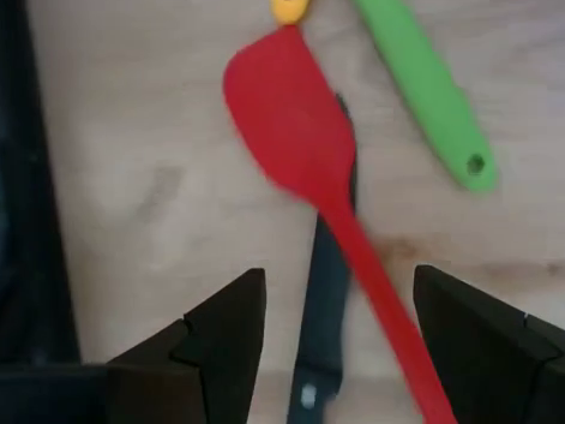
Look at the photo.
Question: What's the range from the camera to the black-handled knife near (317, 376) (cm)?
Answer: Looks like 16.6 cm.

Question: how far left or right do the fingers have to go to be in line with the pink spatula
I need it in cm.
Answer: 1.3 cm left.

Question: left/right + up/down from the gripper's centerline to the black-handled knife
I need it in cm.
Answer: Roughly 0.3 cm left and 6.7 cm down.

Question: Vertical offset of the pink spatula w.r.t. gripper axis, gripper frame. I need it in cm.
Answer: Jog 3.5 cm up.

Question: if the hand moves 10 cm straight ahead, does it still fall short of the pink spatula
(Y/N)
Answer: N

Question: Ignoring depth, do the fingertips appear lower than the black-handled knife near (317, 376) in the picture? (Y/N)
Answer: N.

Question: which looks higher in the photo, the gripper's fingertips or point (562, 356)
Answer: The gripper's fingertips are higher in the photo.

